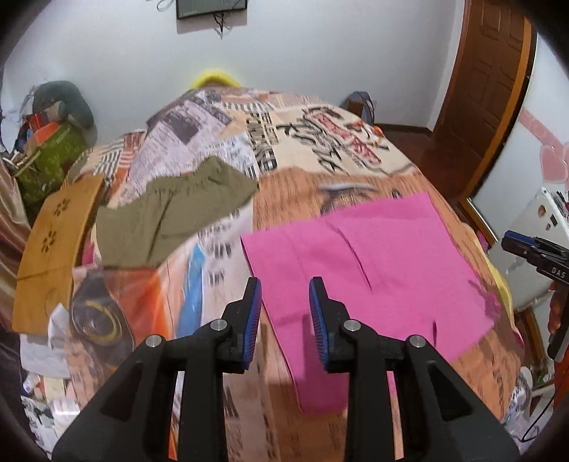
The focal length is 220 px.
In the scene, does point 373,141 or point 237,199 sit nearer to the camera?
point 237,199

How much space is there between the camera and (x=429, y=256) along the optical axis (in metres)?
0.267

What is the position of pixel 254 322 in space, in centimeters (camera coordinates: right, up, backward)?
(-1.4, -4.1, -8.8)

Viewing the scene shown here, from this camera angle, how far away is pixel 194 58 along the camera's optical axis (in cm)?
94.1

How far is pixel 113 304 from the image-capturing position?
225mm

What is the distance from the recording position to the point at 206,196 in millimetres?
399

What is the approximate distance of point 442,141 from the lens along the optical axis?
5.586ft

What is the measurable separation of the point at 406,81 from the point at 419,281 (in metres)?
2.025

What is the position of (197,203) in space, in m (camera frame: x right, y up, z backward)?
(-0.166, 0.048, -0.389)

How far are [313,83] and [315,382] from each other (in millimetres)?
1658

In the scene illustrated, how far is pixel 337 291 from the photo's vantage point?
0.192 m

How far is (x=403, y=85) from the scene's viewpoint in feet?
4.679

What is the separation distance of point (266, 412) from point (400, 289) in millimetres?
178

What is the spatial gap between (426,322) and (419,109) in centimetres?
232.7

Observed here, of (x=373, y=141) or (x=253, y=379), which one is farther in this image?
(x=373, y=141)

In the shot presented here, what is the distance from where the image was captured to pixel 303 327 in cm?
16.5

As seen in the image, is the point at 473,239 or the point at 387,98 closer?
the point at 473,239

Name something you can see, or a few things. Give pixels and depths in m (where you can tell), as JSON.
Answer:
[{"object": "wooden board", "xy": [53, 249]}, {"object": "newspaper-print bedspread", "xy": [284, 150], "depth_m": 0.405}, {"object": "olive green garment", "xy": [170, 209], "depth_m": 0.377}, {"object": "wooden door", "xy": [487, 89]}, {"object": "pink pants", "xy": [373, 266], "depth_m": 0.218}]
